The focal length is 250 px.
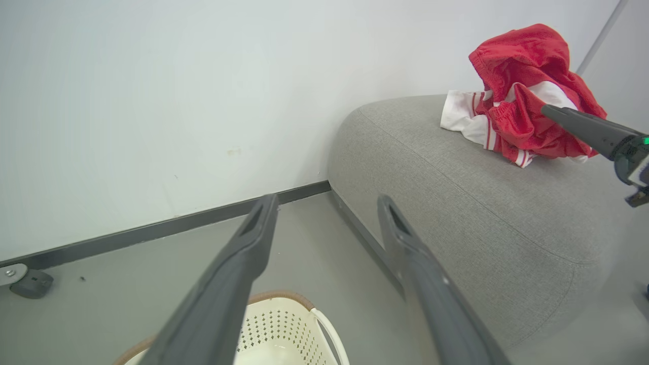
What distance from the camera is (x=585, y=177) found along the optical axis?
1.355 feet

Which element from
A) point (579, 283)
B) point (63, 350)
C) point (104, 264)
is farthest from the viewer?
point (104, 264)

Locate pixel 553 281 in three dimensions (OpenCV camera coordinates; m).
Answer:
(0.305, 0.116, 0.316)

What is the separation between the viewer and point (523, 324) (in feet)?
1.129

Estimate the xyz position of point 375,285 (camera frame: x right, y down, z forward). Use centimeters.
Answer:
(12.5, 22.6, 61.0)

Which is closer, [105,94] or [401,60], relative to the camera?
[105,94]

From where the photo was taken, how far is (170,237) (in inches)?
24.62

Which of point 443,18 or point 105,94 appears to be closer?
point 105,94

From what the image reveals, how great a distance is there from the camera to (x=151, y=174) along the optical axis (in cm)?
52.1

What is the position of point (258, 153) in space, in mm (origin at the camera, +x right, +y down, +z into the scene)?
(-167, -104, 622)

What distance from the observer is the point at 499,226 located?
0.358 metres

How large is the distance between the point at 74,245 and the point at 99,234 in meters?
0.051

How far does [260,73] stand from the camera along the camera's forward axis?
1.642 feet

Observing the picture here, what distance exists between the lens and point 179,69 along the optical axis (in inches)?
16.84

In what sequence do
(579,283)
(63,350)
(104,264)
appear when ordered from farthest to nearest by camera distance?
1. (104,264)
2. (63,350)
3. (579,283)

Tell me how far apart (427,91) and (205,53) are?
0.644m

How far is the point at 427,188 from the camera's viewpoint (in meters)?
0.432

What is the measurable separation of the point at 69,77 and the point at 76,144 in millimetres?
120

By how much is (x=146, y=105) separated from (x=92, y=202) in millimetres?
244

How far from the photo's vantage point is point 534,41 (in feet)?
1.188

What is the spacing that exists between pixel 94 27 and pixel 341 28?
0.432 meters

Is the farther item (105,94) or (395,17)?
(395,17)

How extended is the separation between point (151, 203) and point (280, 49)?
446mm
